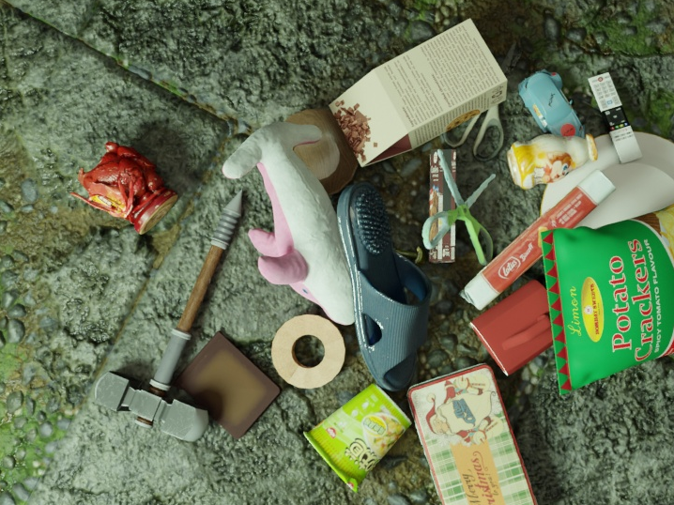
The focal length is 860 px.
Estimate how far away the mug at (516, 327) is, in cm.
105.4
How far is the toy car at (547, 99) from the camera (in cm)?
111.5
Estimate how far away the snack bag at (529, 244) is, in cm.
106.6
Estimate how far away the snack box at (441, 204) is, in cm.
110.0
